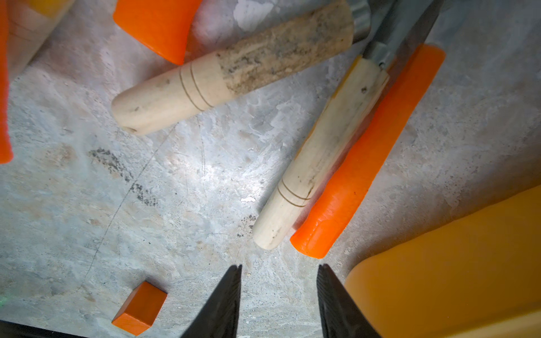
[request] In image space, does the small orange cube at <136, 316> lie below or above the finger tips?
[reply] The small orange cube at <136, 316> appears below the finger tips in the image.
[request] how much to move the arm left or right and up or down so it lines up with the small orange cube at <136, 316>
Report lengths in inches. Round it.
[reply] Translate 5 inches to the left and 4 inches down.
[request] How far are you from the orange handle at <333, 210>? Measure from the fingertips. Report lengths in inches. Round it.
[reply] It measures 2 inches.
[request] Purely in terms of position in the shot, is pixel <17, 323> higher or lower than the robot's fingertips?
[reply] Pixel <17, 323> is lower in the shot.
